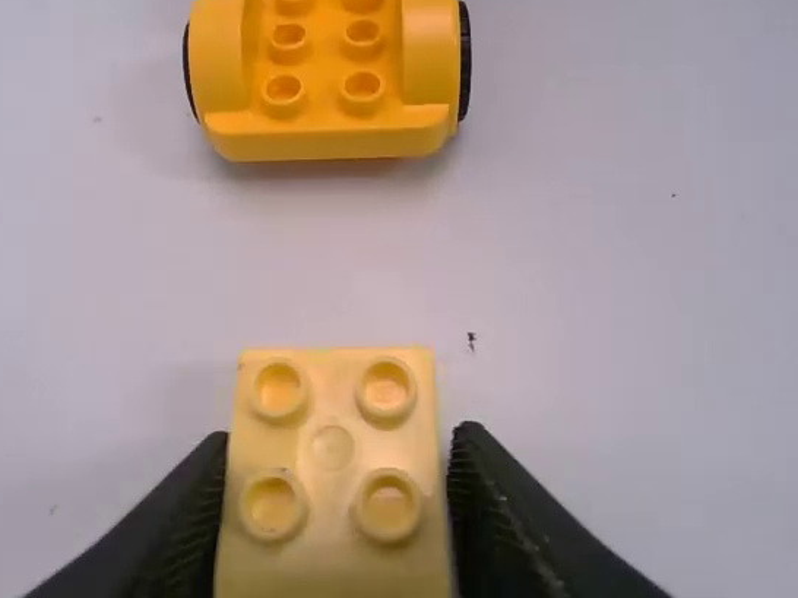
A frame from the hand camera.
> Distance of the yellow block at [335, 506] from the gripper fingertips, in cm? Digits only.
1.5
